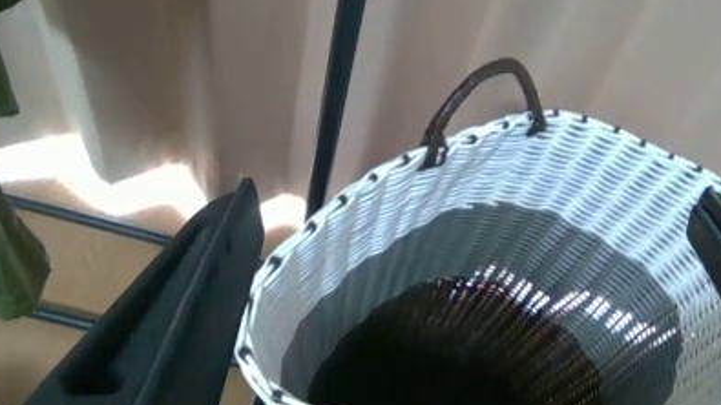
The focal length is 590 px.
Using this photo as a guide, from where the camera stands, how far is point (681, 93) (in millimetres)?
655

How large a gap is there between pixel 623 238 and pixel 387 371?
332 millimetres

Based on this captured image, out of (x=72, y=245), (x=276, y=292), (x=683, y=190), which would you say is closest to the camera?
(x=276, y=292)

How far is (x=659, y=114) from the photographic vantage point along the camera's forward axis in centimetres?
68.2

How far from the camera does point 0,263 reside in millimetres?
545

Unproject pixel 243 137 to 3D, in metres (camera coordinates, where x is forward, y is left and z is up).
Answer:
(0.926, 0.171, 0.096)

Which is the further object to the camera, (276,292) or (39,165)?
(39,165)

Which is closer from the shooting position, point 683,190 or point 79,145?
point 683,190

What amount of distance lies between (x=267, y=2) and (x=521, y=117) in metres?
0.370

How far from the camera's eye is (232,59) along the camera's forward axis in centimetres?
83.1

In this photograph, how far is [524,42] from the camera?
0.656 metres

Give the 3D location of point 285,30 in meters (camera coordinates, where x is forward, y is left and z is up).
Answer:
(0.774, 0.091, 0.215)

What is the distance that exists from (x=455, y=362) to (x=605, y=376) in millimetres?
194

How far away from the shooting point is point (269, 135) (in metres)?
0.910

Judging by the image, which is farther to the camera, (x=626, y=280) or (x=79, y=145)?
(x=79, y=145)

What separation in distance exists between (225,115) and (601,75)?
1.725 feet

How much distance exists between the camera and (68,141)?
942 mm

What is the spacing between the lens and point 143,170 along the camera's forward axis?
0.940 metres

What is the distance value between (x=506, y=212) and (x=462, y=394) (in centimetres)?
26.5

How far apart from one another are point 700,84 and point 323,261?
478mm

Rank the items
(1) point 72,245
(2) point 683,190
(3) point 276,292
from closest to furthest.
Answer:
(3) point 276,292, (2) point 683,190, (1) point 72,245

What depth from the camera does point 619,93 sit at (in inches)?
26.76

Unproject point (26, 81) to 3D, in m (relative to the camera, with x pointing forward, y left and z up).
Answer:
(0.896, 0.459, 0.167)
